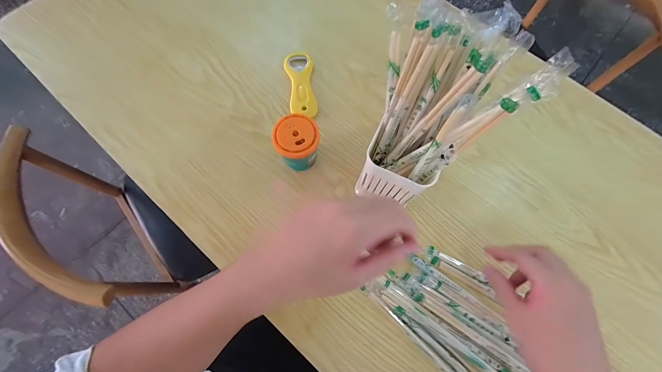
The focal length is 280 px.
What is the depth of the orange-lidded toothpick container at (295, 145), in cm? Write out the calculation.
Opposite edges: (295, 113), (295, 170)
Actual size: about 7.9 cm
Size in the image = 170 - 113 = 57 px
Distance = focal length * actual size / size in the image = 280 * 7.9 / 57 = 38.8 cm
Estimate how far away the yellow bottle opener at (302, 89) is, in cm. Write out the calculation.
Opposite edges: (299, 52), (307, 116)
Actual size: about 10.4 cm
Size in the image = sqrt((307 - 299)^2 + (116 - 52)^2) = 64 px
Distance = focal length * actual size / size in the image = 280 * 10.4 / 64 = 45.5 cm
